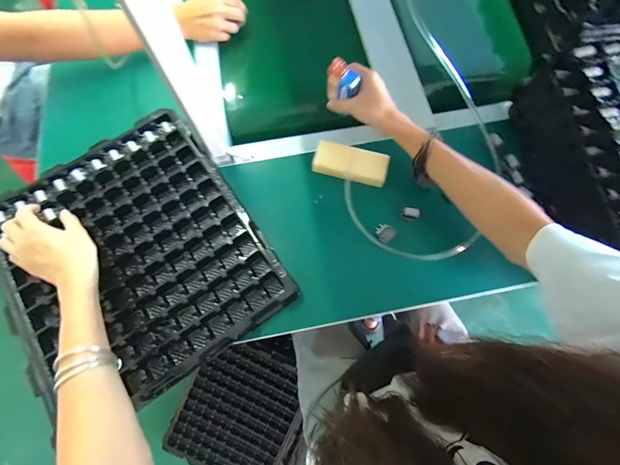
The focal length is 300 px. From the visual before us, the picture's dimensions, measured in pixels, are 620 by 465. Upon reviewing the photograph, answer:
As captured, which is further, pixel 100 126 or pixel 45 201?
pixel 100 126

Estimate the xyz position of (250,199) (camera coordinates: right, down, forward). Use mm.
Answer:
(-103, -56, 515)

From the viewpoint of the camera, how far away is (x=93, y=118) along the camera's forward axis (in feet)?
1.821

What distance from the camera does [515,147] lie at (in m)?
0.491

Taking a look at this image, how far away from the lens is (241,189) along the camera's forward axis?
51.9 cm

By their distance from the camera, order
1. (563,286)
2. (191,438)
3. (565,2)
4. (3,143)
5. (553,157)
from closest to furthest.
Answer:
1. (563,286)
2. (553,157)
3. (565,2)
4. (3,143)
5. (191,438)

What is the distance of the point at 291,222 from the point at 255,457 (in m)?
0.825

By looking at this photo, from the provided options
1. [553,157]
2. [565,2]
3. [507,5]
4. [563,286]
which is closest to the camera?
[563,286]

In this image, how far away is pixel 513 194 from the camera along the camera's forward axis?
0.376 metres

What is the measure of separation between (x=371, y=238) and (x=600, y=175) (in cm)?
30.1

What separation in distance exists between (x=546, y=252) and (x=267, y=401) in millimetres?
862

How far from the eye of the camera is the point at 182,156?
517 millimetres

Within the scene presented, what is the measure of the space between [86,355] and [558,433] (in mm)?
464

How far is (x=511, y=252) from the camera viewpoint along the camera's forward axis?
38.6 cm

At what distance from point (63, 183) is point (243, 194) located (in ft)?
0.957

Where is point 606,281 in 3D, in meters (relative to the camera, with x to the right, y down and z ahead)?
(0.260, 0.043, 0.264)

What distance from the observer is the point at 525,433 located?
0.285 meters

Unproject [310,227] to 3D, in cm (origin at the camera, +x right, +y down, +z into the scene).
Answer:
(0.1, -0.8, 50.0)

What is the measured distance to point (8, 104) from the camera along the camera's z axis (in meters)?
0.679

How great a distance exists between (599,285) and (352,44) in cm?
57.1

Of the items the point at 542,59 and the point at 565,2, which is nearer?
the point at 542,59

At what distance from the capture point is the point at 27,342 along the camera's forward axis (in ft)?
1.370

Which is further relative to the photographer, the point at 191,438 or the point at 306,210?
the point at 191,438
